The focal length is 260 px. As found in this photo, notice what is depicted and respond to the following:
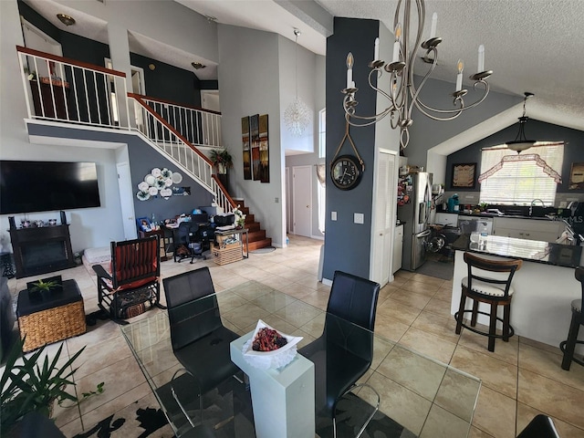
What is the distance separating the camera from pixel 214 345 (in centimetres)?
189

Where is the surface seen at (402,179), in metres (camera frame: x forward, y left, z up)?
(4.41, -1.91, 0.68)

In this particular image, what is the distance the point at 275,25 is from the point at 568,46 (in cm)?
482

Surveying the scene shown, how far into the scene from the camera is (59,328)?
2633 mm

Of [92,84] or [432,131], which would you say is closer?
[432,131]

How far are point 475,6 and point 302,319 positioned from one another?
290 centimetres

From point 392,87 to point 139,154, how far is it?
17.0ft

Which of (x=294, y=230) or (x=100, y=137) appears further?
(x=294, y=230)

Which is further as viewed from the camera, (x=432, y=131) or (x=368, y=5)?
(x=432, y=131)

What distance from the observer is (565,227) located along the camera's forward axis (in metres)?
4.61

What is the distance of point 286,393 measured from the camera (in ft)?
3.49

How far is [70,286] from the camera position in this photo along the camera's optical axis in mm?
2914

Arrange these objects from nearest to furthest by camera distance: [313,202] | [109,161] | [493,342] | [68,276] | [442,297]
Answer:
[493,342]
[442,297]
[68,276]
[109,161]
[313,202]

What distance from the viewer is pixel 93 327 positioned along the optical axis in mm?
2918

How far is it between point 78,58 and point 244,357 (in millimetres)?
8055

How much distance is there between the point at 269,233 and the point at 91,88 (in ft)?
18.0

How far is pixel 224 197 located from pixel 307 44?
404cm

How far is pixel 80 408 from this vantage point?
1.87 m

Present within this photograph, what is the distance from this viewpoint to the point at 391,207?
3.82 meters

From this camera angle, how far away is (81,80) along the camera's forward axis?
5934mm

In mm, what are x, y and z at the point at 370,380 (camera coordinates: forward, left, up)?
(1959, -597, -1231)

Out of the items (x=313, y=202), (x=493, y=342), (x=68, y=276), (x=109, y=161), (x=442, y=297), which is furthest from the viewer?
(x=313, y=202)

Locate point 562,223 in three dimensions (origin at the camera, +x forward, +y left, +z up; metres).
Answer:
(4.68, -4.95, -0.08)
